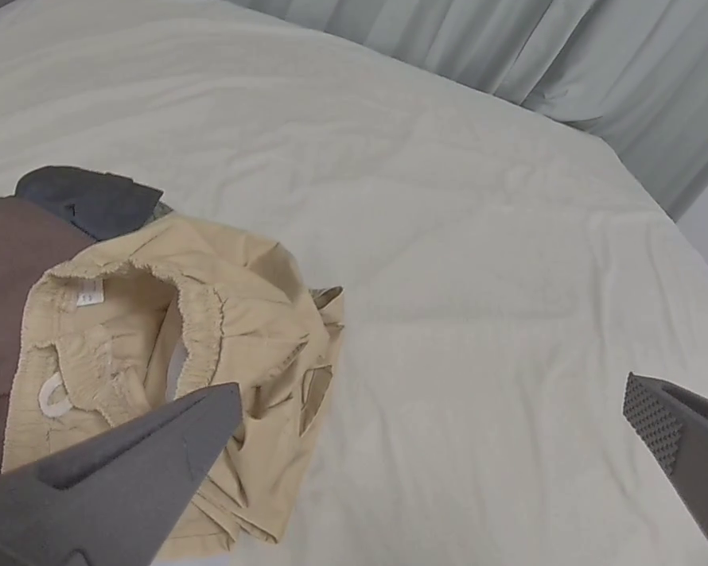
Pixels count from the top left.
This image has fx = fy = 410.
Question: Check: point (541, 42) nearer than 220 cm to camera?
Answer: Yes

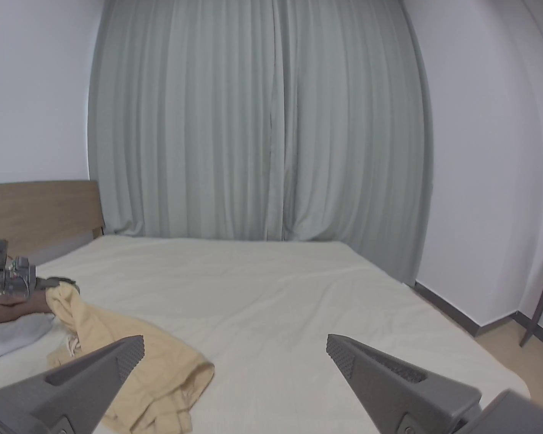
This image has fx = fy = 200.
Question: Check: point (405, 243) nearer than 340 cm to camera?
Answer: Yes

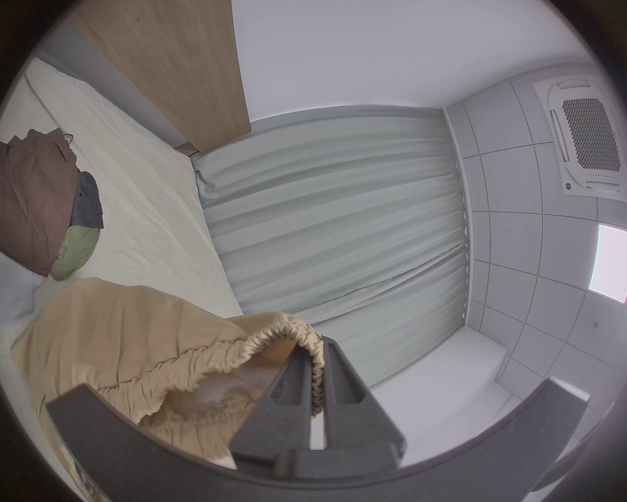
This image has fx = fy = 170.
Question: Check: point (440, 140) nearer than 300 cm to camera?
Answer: Yes

